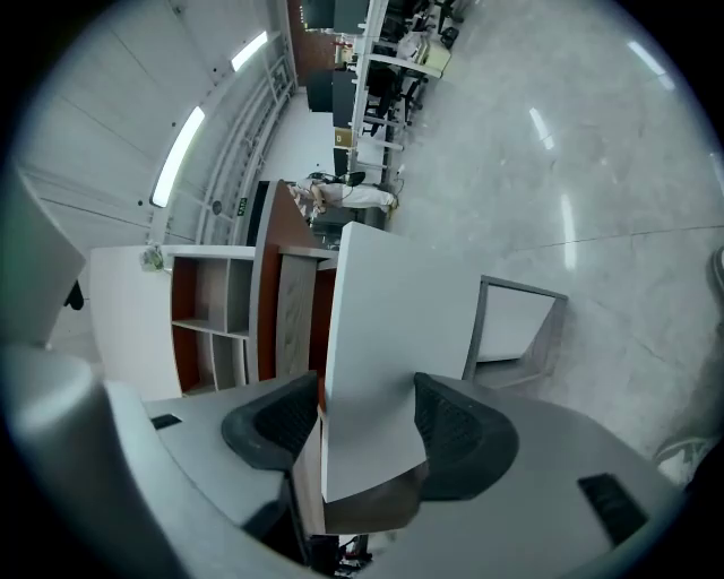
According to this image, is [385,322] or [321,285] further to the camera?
[321,285]

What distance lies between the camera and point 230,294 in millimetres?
478

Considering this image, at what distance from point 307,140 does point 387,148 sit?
1.680 metres

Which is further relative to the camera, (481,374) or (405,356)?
(481,374)

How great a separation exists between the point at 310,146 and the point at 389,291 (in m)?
4.221

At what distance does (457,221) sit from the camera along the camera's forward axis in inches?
34.38

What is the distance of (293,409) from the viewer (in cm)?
6.3

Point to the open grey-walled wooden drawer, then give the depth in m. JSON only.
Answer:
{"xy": [517, 329], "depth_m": 0.303}

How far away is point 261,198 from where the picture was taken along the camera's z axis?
2.881 metres

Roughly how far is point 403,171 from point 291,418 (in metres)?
2.596

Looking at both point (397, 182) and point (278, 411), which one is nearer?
point (278, 411)

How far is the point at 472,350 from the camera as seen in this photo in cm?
26.8

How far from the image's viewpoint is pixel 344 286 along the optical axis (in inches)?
3.13

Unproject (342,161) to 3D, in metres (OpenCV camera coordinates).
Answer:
(-0.389, -2.146, 2.297)

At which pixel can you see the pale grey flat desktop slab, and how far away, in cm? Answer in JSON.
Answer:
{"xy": [390, 327], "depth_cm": 8.8}

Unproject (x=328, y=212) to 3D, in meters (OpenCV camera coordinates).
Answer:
(-0.752, -1.655, 3.139)

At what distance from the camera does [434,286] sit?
93 mm

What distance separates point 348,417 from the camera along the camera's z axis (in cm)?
8.7

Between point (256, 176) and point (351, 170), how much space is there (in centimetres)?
202.8
